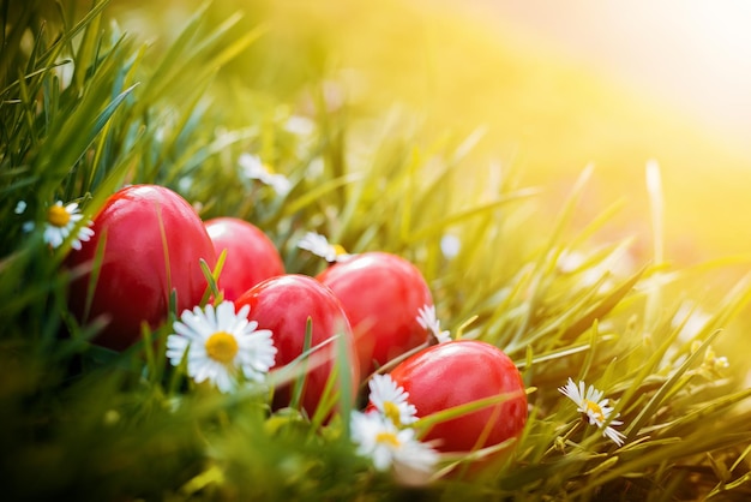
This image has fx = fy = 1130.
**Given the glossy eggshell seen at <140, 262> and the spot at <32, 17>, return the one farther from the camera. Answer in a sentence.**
Between the glossy eggshell seen at <140, 262> and the spot at <32, 17>, the greater distance from the camera belongs to the spot at <32, 17>.

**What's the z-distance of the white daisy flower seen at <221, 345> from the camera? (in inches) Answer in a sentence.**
The white daisy flower seen at <221, 345> appears at a camera distance of 11.9 in.

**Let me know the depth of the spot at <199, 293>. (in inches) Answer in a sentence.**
The distance between the camera and the spot at <199, 293> comes out to 13.3 in.

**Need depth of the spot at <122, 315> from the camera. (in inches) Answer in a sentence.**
The distance from the camera to the spot at <122, 315> is 12.9 in.

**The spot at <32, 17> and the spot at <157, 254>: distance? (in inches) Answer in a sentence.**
The real-world distance between the spot at <32, 17> and the spot at <157, 254> is approximately 4.2 in.

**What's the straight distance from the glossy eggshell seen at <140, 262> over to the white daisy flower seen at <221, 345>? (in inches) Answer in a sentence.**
distance from the glossy eggshell seen at <140, 262> to the white daisy flower seen at <221, 345> is roughly 1.6 in

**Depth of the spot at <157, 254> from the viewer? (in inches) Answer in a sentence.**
The camera is separated from the spot at <157, 254> by 12.9 in.

